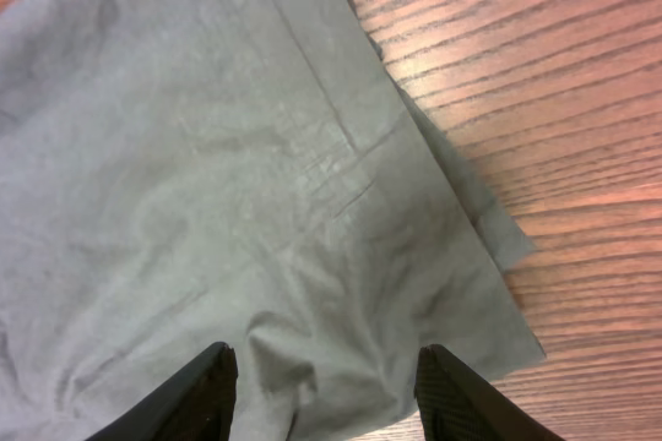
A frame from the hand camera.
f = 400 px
Is the grey cloth at (x=201, y=191) leftward or rightward of the gripper? Tell me briefly. -> Left.
the depth at the grey cloth at (x=201, y=191)? Give it in cm. Tell me briefly. -> The depth is 23.2 cm.
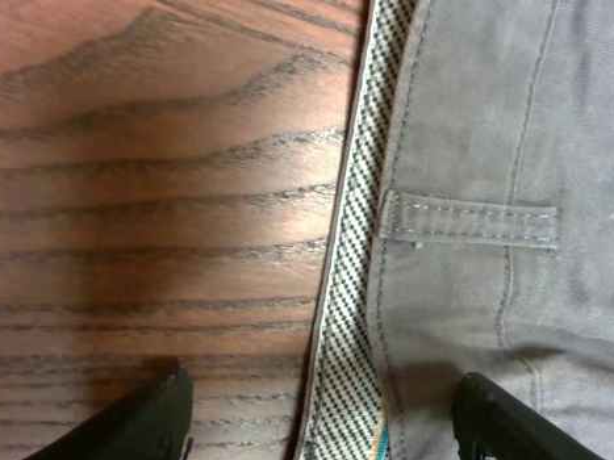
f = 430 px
Is the grey cloth at (x=568, y=116) leftward or rightward of the gripper? Tell me briefly. -> Right.
the depth at the grey cloth at (x=568, y=116)? Give it in cm. Tell me briefly. -> The depth is 11.4 cm.
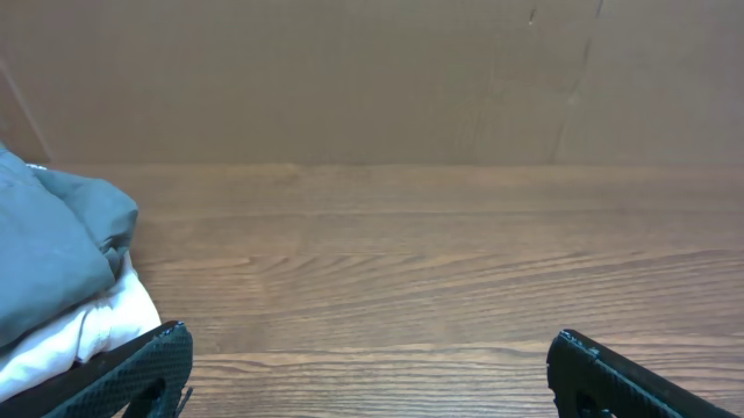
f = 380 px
Is the grey cloth at (x=68, y=215) leftward or rightward of the gripper? Tell me briefly. -> Left.
the depth at the grey cloth at (x=68, y=215)? Give it in cm. Tell me briefly. -> The depth is 28.8 cm.
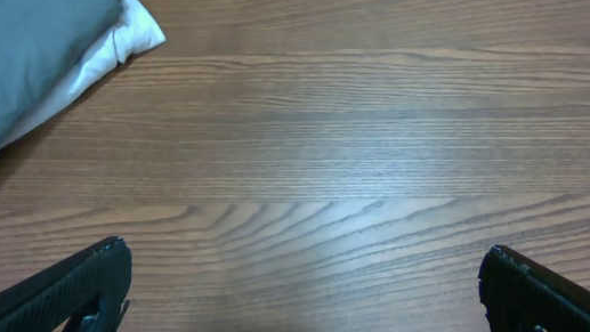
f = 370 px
Is the grey cloth at (x=31, y=5) leftward or rightward of the gripper? Tell me briefly. -> Left.
the depth at the grey cloth at (x=31, y=5)? Give it in cm. Tell me briefly. -> The depth is 32.6 cm.
